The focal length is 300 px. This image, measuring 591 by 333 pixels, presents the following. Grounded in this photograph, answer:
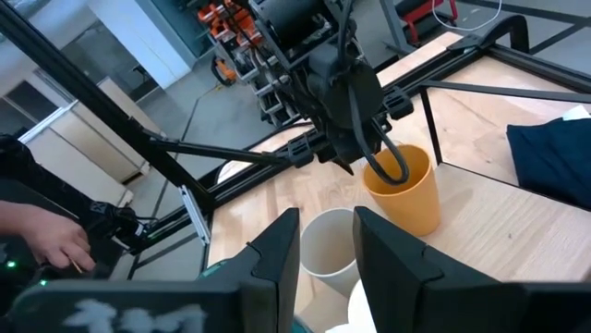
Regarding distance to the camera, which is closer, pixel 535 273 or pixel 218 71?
pixel 535 273

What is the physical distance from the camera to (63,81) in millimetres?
547

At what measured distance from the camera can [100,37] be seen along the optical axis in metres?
4.48

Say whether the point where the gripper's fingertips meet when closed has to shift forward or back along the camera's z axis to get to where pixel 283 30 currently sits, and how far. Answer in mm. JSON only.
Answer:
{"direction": "forward", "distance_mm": 204}

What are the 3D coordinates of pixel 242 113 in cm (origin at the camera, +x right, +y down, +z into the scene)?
(-61.1, -61.9, 337.4)

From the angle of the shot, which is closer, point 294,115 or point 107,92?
point 294,115

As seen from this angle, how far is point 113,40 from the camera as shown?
4.55 m

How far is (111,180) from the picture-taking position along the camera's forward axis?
3428 mm

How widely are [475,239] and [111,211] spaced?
79.0 centimetres

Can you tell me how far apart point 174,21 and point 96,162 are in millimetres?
2639

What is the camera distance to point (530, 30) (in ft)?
6.17

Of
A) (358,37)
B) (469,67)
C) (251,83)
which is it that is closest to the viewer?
(469,67)

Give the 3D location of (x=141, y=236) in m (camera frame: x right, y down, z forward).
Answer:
(-0.423, 0.185, 0.811)

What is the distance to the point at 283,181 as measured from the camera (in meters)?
0.70

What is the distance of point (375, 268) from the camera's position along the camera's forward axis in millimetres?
83

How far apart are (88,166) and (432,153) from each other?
3.69 metres

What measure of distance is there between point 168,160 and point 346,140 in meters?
0.47

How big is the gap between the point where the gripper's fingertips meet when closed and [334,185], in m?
0.49

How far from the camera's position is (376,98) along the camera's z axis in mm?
304

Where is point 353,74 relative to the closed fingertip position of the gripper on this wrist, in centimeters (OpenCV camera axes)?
(4.3, -10.8, 17.6)

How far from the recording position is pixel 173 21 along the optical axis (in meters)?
4.79

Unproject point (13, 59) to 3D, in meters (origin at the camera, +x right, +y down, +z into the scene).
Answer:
(-3.541, -1.356, 3.711)

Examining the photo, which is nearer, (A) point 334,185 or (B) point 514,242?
(B) point 514,242

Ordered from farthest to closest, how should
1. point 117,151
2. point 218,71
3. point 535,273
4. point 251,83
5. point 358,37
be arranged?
point 218,71, point 117,151, point 358,37, point 251,83, point 535,273

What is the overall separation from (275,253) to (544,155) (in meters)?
0.41

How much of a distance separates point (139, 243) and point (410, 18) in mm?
2490

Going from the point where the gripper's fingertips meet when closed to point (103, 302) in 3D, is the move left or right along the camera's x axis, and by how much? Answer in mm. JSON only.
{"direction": "left", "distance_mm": 33}
